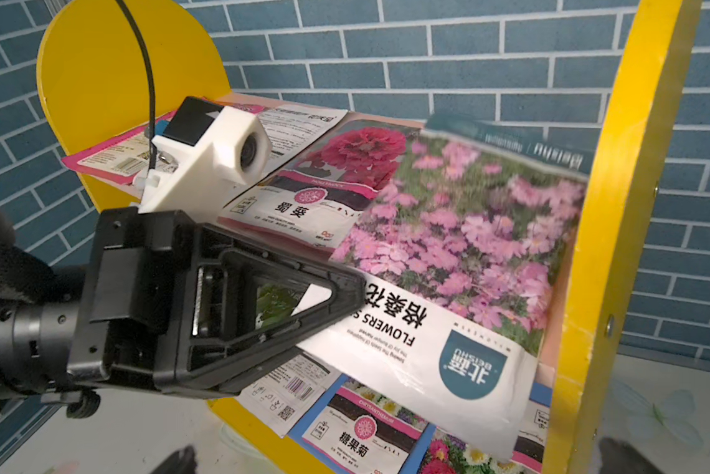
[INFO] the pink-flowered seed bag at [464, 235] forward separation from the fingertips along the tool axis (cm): 13.4
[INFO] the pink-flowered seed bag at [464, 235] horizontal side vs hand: right
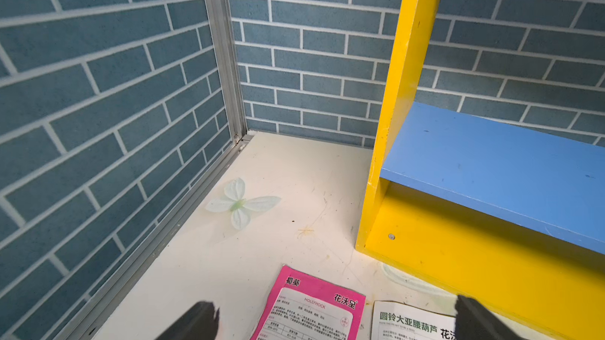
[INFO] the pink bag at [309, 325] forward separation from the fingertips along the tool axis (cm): 11.1
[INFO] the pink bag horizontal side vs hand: left
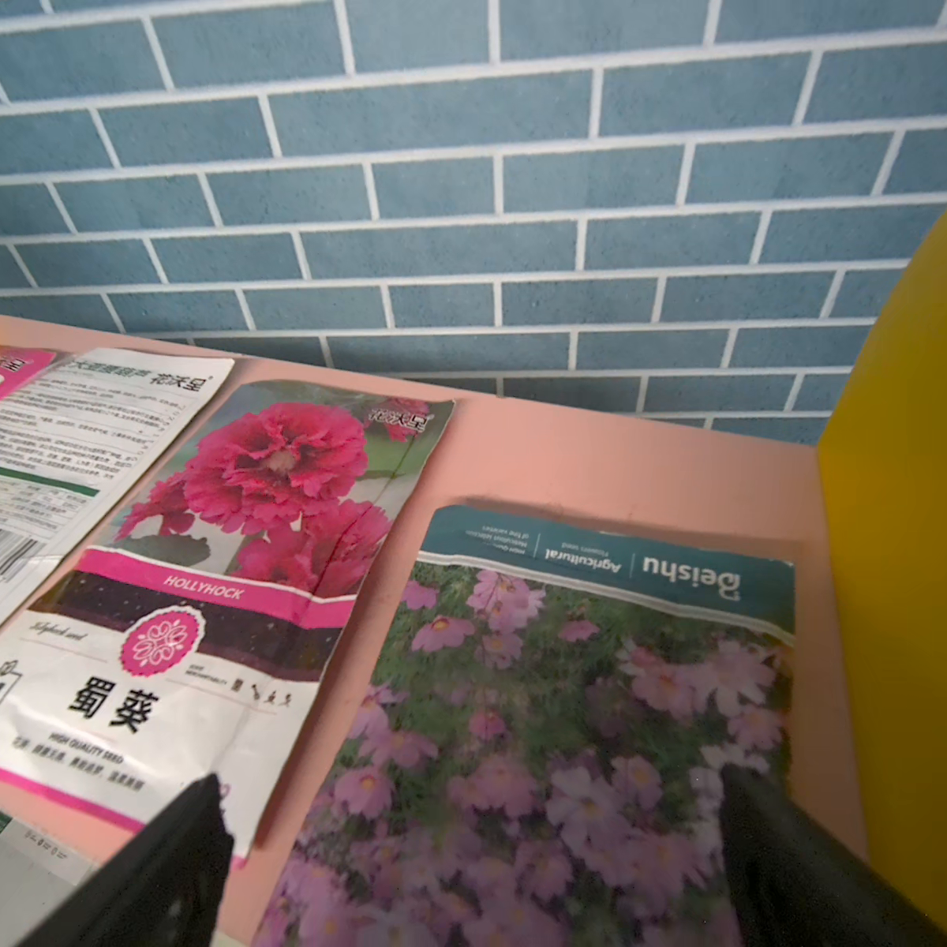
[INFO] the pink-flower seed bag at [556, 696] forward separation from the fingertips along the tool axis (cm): 4.4
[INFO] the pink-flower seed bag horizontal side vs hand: right
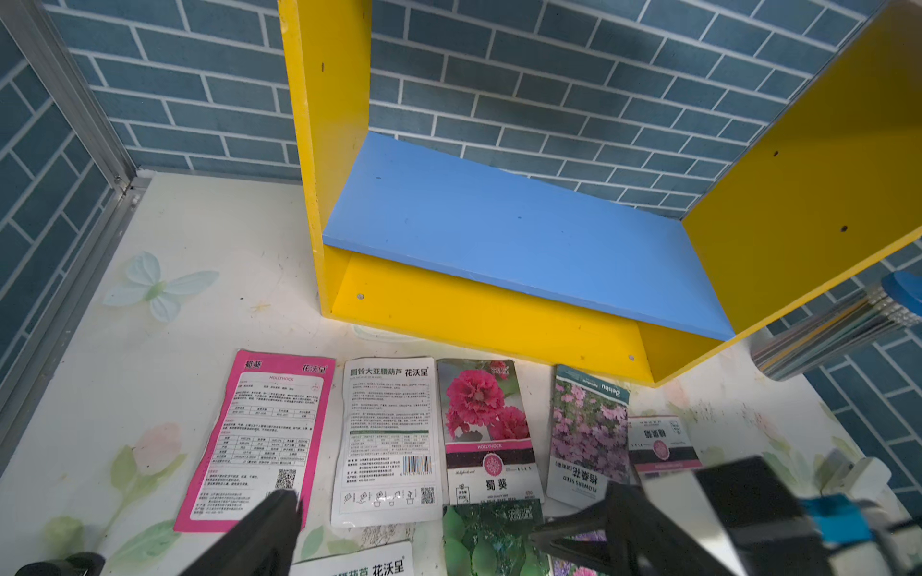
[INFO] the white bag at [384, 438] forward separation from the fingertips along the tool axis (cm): 20.4
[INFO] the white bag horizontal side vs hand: left
